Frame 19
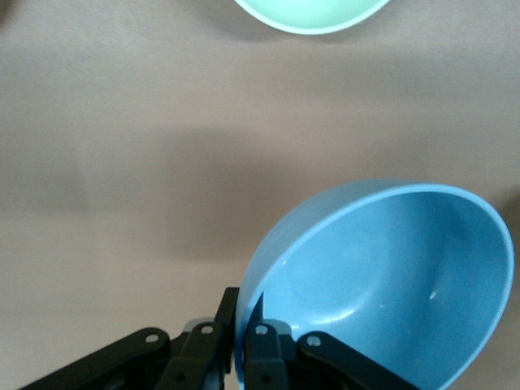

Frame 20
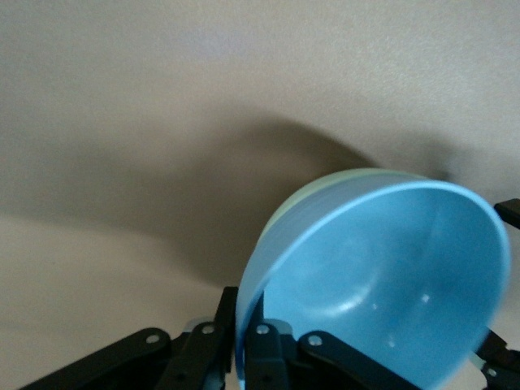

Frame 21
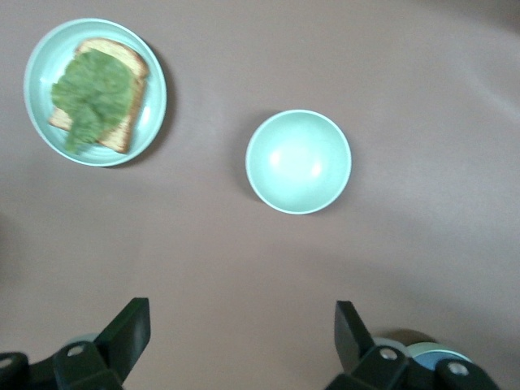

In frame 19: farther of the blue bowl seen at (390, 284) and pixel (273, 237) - the blue bowl seen at (390, 284)
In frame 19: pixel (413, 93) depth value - 10.5 inches
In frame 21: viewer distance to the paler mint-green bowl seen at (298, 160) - 17.8 inches
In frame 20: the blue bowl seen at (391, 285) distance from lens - 7.6 inches
